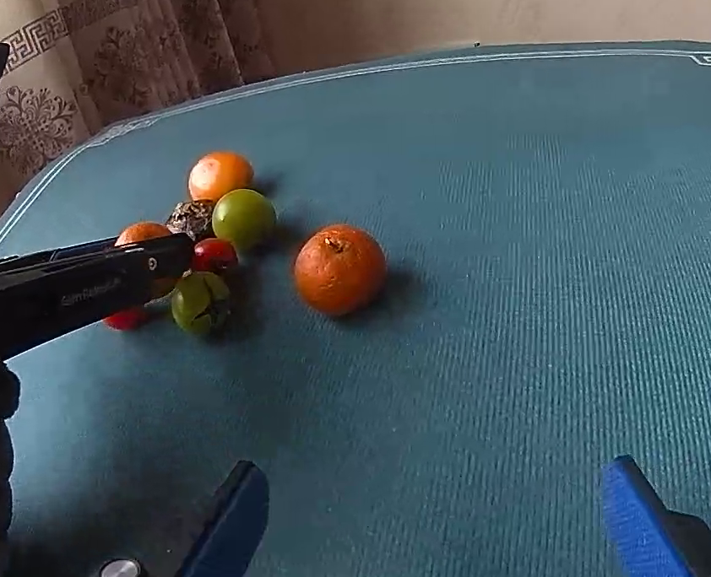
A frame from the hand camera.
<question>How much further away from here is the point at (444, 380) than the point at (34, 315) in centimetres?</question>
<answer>Approximately 4.9 cm</answer>
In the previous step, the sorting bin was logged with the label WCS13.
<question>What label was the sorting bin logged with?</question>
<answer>WCS13</answer>
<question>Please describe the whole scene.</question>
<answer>A group of orange, green and red fruits sits on a blue-green table with a curved edge. A black device reaches in from the left, and two blue gripper tips show at the bottom. A patterned curtain and a plain wall are in the background.</answer>
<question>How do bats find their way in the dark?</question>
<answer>Many bats make high-pitched sounds and listen for the echoes.</answer>
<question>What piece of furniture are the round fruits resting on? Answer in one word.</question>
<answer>Table</answer>
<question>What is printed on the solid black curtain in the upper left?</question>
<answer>The curtain is beige with darker patterns, not black.</answer>
